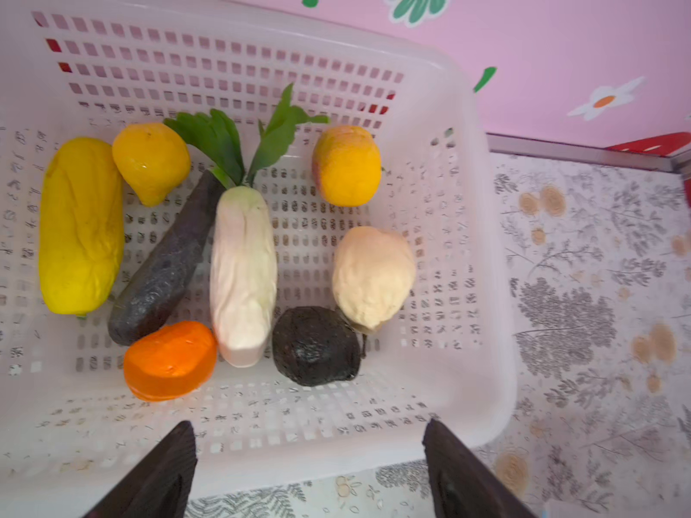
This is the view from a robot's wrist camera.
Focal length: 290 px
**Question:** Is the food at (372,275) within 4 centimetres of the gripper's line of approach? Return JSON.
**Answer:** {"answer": false}

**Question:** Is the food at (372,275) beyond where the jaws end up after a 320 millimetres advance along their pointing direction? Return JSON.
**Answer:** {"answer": false}

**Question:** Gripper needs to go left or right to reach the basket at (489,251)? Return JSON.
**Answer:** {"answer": "right"}

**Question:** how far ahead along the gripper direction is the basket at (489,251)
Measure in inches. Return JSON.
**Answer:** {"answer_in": 4.8}

